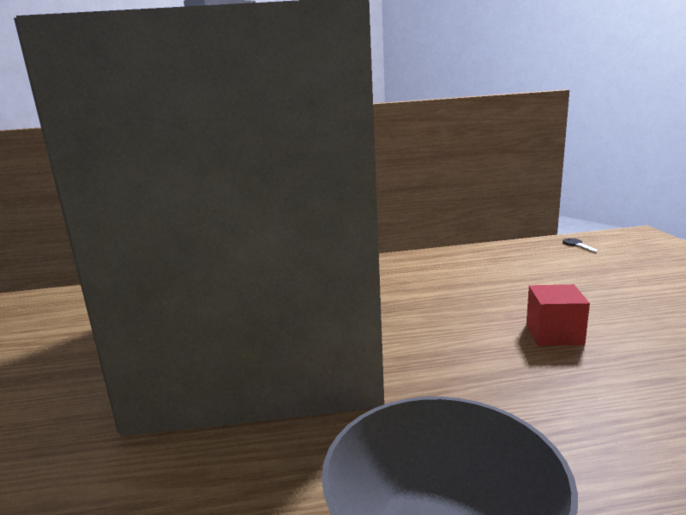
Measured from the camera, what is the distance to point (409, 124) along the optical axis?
3.035 feet

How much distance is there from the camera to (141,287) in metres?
0.348

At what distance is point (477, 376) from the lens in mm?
430

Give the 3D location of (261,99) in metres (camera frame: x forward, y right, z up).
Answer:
(0.315, -0.049, 0.095)

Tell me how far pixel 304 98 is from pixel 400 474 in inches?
9.25

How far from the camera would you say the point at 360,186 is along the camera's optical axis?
13.34 inches

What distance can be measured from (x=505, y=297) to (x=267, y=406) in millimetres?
299

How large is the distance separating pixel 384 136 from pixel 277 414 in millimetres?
640

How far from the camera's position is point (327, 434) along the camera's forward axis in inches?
14.68

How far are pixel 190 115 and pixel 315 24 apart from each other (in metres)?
0.090

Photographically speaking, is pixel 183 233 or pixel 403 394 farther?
pixel 403 394

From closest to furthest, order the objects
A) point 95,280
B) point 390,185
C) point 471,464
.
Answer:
point 471,464
point 95,280
point 390,185

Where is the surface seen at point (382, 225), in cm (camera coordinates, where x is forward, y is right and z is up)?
(98.0, 7.3, 6.0)

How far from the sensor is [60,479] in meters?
0.347

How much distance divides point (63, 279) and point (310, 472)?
0.763m

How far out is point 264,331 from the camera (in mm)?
367

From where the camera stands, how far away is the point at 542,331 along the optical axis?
1.521 feet

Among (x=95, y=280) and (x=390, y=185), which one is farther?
(x=390, y=185)

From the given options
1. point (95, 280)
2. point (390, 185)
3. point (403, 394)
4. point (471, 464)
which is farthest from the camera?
point (390, 185)

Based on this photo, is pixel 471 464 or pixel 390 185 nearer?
pixel 471 464

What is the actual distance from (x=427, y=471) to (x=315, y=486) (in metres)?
0.070

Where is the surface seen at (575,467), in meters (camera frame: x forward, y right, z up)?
(0.330, 0.146, -0.131)

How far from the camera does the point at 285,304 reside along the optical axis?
362 millimetres
